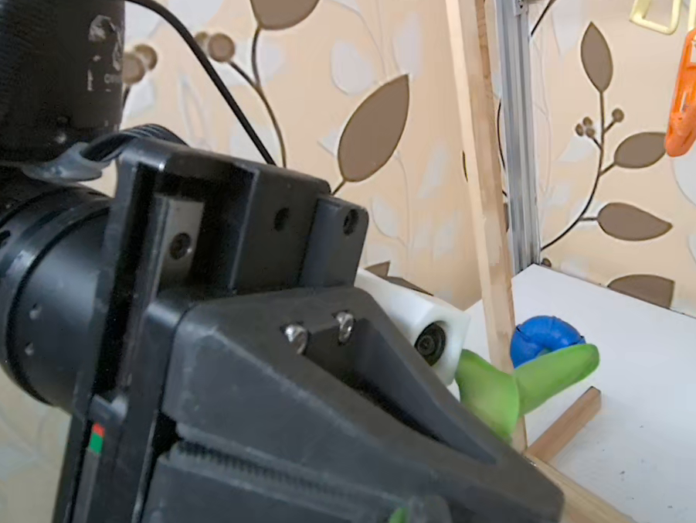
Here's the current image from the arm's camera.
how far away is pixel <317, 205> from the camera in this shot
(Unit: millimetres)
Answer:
~151 mm
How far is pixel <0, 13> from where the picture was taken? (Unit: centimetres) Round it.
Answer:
~14 cm
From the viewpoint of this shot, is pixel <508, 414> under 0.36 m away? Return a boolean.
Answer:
True
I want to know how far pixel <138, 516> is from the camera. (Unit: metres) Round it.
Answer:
~0.11 m
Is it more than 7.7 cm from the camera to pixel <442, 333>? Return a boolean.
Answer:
True
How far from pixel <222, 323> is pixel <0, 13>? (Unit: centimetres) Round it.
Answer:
~10 cm
